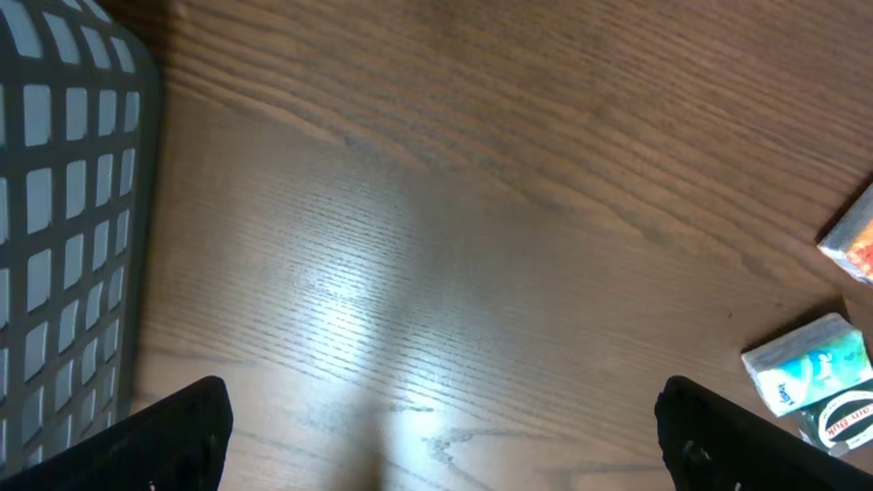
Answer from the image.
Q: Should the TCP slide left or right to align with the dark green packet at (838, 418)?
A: right
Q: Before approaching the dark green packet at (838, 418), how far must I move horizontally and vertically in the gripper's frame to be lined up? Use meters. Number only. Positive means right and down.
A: 0.315, 0.201
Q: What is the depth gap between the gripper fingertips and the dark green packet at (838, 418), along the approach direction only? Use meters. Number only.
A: 0.181
